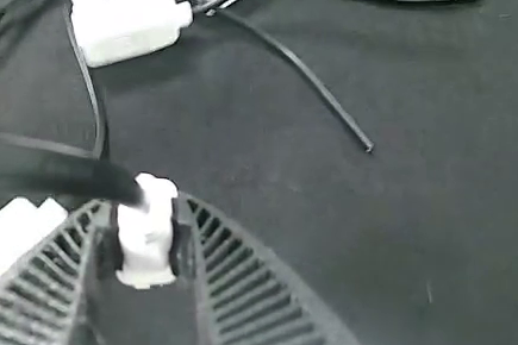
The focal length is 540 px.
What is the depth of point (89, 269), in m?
0.104
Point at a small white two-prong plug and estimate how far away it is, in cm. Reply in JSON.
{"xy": [149, 239], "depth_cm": 12.2}
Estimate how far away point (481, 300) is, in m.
0.217
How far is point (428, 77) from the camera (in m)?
0.264
